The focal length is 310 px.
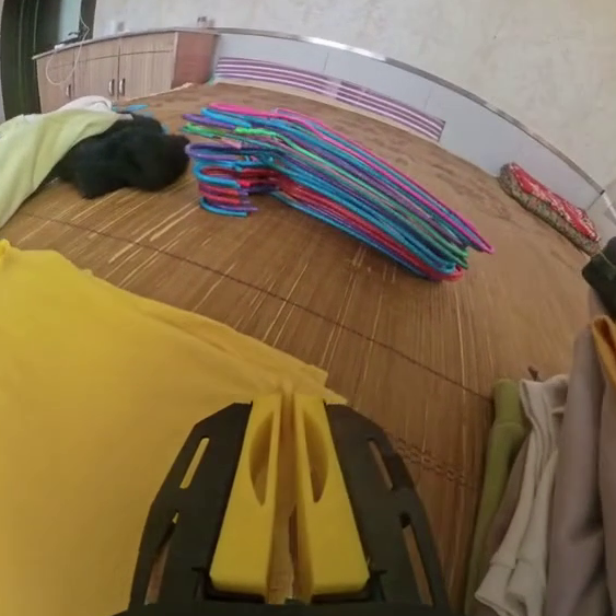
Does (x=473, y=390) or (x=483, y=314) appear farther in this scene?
(x=483, y=314)

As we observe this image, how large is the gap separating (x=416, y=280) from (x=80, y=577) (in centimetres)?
51.8

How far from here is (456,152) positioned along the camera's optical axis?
1.74 meters

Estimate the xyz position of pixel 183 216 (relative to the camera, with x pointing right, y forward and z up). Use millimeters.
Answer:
(-175, 426, 141)

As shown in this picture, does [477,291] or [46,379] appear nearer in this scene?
[46,379]

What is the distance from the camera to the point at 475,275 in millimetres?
569

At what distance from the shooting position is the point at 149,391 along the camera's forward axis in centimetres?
19.7

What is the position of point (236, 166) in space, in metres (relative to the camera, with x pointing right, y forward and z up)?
(-0.092, 0.405, 0.197)

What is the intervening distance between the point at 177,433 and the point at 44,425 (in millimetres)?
102

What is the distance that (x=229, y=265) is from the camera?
0.37m

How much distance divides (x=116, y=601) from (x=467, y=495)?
304 millimetres

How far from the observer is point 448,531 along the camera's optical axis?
203mm

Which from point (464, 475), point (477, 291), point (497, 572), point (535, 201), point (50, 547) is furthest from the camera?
point (535, 201)

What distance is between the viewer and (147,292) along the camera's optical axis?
0.986 feet

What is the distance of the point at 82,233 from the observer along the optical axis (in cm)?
35.3

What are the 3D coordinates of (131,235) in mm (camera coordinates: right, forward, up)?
(-224, 368, 107)

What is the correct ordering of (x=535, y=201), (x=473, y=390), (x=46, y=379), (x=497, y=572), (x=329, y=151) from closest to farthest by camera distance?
(x=497, y=572)
(x=46, y=379)
(x=473, y=390)
(x=329, y=151)
(x=535, y=201)

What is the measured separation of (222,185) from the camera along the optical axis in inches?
16.39

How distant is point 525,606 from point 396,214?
16.31 inches

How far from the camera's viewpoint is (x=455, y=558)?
0.608 feet

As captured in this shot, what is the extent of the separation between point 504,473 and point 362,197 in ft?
1.20

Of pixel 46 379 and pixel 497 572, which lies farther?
pixel 46 379

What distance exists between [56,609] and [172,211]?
1.548 feet
